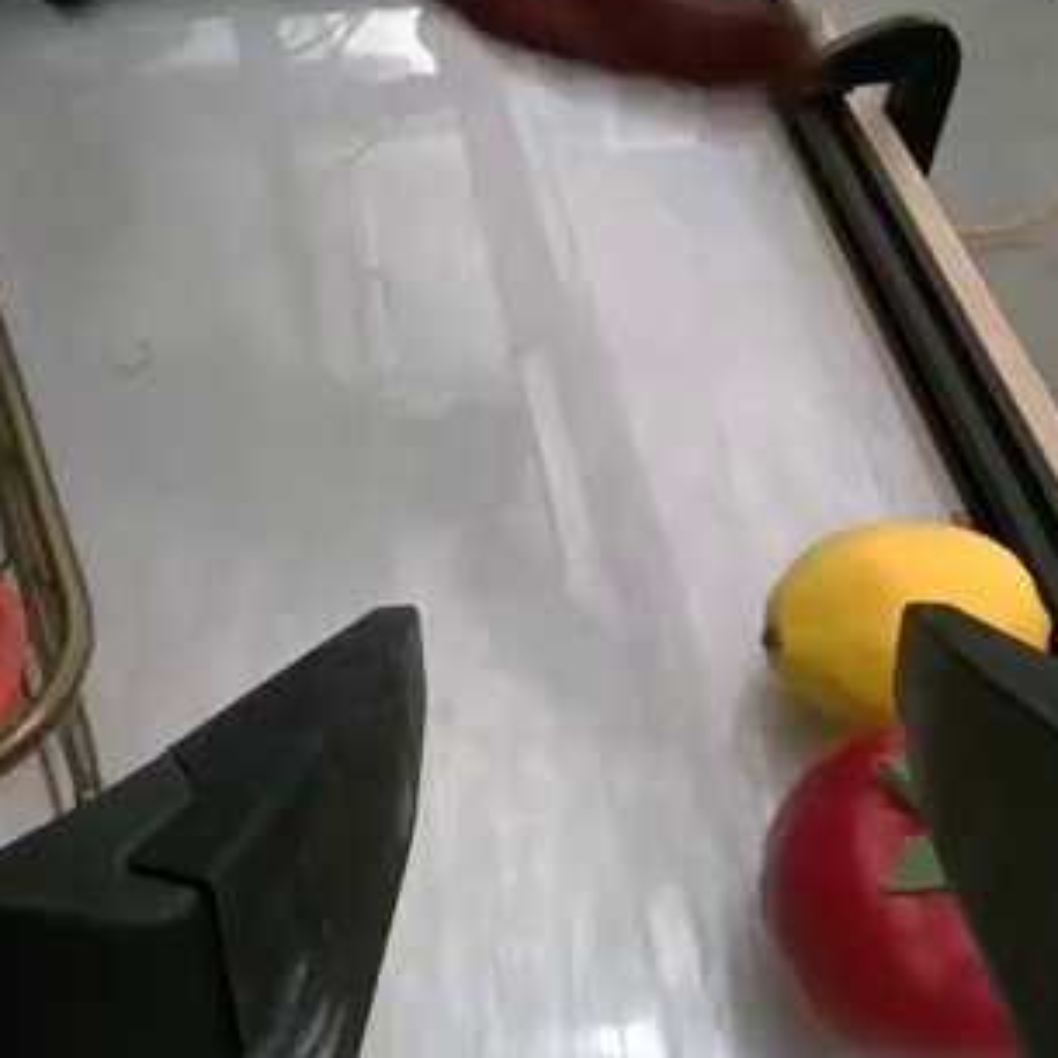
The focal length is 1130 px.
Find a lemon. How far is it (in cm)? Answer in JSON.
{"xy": [886, 567], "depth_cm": 26.3}
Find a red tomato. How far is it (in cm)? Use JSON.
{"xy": [879, 948], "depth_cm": 20.0}
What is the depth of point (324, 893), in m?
0.075
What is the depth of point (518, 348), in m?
0.376
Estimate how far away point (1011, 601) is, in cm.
26.0
